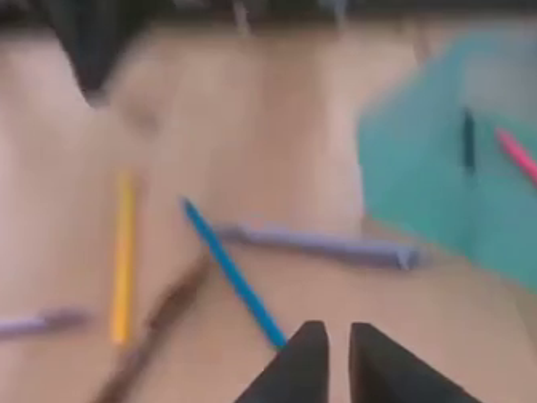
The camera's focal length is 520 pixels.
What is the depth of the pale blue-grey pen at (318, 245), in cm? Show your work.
Real span ≈ 13.4 cm
Opposite edges: (217, 233), (422, 258)
Span in the image = √((422 - 217)² + (258 - 233)²) = 207 px
Depth = focal length × real span / span in the image = 520 × 13.4 / 207 = 33.7 cm
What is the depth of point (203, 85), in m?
0.496
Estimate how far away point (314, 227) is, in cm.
35.3
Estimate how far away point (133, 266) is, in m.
0.333
